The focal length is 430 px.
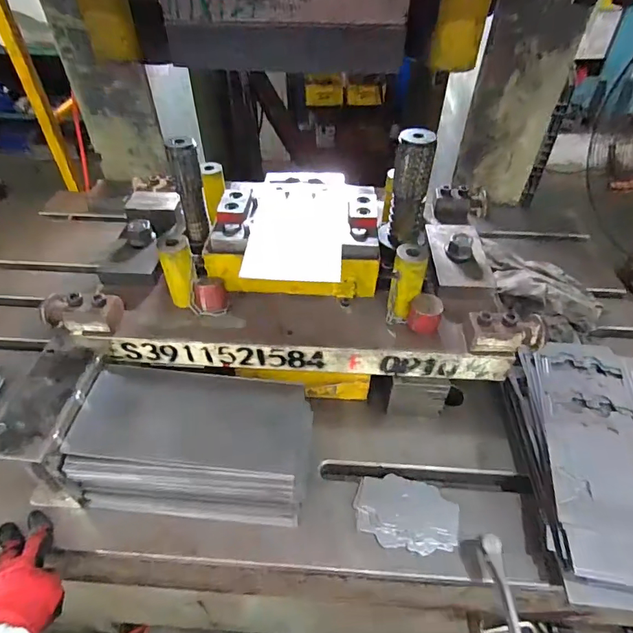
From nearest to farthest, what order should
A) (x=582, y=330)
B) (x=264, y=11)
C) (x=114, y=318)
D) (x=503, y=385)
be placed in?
1. (x=264, y=11)
2. (x=114, y=318)
3. (x=503, y=385)
4. (x=582, y=330)

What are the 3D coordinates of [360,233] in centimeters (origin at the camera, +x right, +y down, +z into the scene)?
(5.9, -11.1, 57.4)

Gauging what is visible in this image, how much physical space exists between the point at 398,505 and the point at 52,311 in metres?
0.495

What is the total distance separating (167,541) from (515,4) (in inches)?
40.53

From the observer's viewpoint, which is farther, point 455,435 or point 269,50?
point 455,435

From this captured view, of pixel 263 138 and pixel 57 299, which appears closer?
pixel 57 299

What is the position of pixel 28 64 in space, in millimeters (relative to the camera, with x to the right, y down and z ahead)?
(-684, -598, 1020)

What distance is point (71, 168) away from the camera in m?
1.211

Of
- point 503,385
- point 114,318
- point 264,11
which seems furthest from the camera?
point 503,385

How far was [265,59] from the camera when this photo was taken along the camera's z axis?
0.436 m

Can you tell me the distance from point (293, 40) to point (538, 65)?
636mm

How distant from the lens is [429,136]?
1.739 feet

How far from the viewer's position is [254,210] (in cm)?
61.0

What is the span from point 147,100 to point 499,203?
828mm

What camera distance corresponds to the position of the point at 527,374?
1.996 feet

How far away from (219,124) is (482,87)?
1380 millimetres

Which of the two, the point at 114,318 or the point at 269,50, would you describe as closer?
the point at 269,50

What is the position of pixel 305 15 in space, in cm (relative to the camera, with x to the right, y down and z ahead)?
(-1.0, -27.1, 38.6)

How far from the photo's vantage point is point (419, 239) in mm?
633

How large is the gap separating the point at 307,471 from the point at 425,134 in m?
0.448

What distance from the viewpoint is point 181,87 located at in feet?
3.499

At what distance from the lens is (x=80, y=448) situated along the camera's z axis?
18.82 inches

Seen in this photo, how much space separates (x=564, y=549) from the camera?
457 mm
